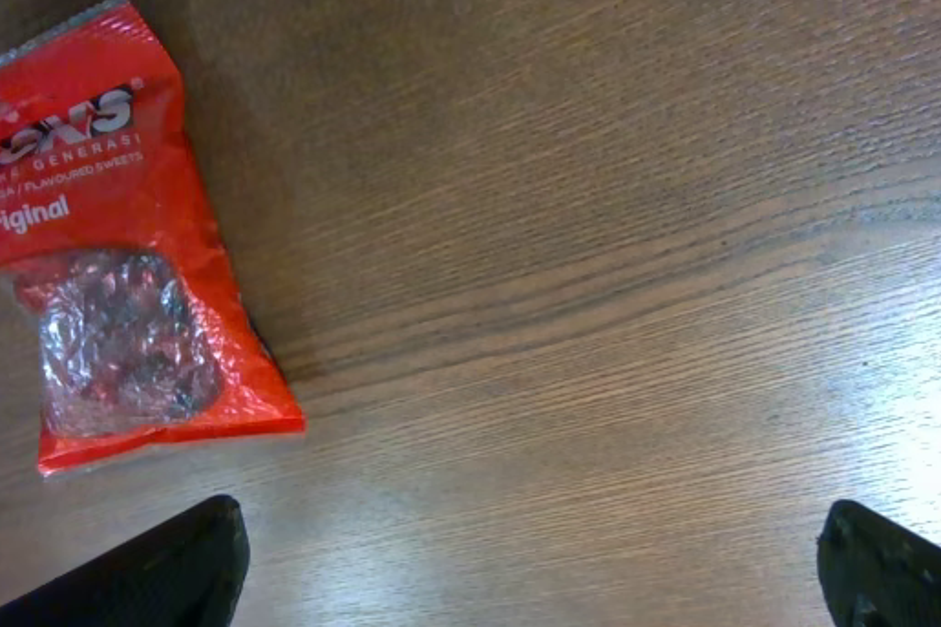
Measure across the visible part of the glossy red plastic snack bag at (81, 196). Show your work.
Real span ≈ 15.4 cm
Endpoints: (27, 44), (170, 441)
Span in the image = √((170 − 27)² + (441 − 44)²) = 422 px
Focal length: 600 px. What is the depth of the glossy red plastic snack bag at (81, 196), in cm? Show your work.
Depth = focal length × real span ÷ span in the image = 600 × 15.4 ÷ 422 = 21.9 cm
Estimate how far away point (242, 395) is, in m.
0.235
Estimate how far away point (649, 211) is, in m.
0.210
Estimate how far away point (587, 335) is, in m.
0.229
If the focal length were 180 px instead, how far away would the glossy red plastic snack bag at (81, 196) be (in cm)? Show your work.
Depth = focal length × real span ÷ span in the image = 180 × 15.4 ÷ 422 = 6.6 cm
